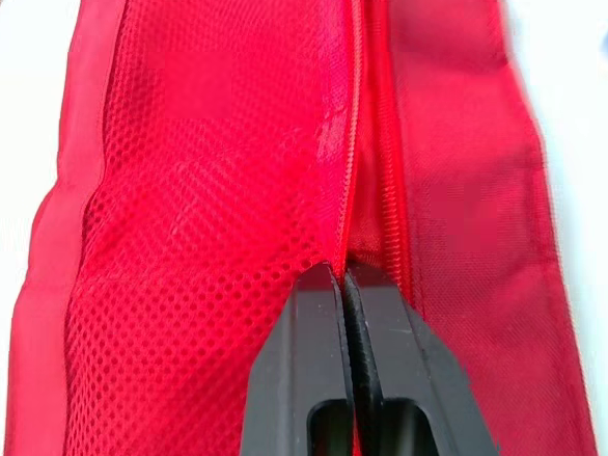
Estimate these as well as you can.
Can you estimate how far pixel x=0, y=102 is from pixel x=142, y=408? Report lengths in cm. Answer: around 25.7 cm
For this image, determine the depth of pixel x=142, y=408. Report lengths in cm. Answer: around 10.9 cm
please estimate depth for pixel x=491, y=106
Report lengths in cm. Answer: around 11.9 cm
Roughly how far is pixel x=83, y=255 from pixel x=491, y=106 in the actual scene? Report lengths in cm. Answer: around 14.2 cm
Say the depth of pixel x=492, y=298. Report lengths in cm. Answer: around 10.1 cm
